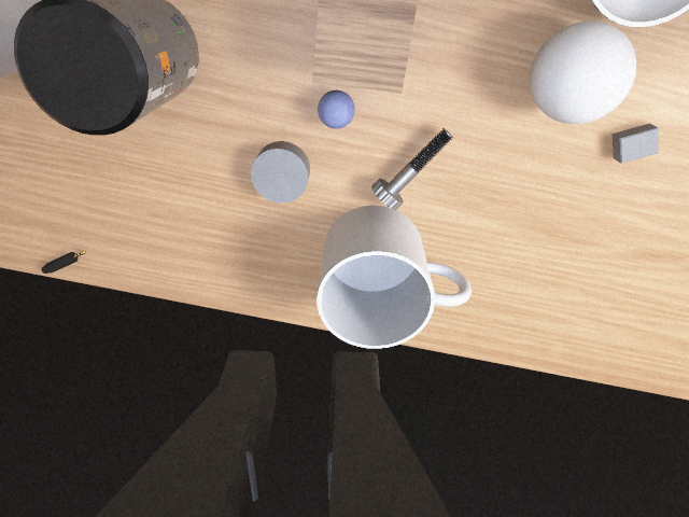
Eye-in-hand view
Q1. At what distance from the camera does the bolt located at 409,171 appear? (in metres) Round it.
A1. 0.39 metres.

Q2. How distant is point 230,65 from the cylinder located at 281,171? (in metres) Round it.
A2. 0.09 metres.

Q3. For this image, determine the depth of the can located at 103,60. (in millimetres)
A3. 267 millimetres.

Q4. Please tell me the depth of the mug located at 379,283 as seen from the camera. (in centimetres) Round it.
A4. 46 centimetres.

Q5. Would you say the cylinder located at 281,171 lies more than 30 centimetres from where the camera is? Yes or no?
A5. Yes.

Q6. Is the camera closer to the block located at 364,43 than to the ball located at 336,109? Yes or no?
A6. Yes.

